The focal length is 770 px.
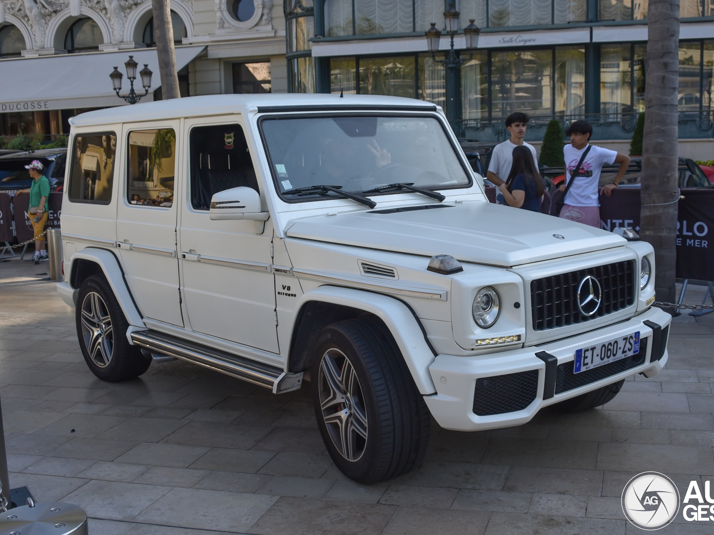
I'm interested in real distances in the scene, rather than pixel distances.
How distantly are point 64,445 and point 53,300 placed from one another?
222 inches

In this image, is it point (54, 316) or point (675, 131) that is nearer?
point (675, 131)

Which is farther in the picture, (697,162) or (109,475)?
(697,162)

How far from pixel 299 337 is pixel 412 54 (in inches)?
964

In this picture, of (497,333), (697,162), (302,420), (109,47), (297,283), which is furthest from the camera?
(109,47)

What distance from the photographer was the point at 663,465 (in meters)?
4.17

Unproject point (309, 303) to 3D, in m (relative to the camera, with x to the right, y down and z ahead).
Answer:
(-0.26, 0.20, 4.26)

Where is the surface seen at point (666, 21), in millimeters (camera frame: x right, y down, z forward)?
(2841, -2259, 7020)

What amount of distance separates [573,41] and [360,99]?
893 inches

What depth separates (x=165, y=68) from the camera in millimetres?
11960

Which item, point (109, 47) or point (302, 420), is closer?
point (302, 420)

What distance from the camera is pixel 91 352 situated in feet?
20.7

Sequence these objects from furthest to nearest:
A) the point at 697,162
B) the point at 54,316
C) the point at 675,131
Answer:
the point at 697,162 → the point at 54,316 → the point at 675,131

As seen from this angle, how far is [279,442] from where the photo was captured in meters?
4.85

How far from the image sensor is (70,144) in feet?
21.3

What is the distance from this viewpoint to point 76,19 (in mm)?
32494

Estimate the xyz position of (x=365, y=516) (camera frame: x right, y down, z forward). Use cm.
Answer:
(4, 122, 378)

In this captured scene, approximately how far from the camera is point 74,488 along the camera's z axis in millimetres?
4293

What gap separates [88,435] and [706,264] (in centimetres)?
589

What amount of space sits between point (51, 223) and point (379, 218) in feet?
35.6

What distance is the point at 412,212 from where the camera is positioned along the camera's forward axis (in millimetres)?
4574

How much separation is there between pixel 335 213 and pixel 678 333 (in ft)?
13.1

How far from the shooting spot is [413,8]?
26.6 m
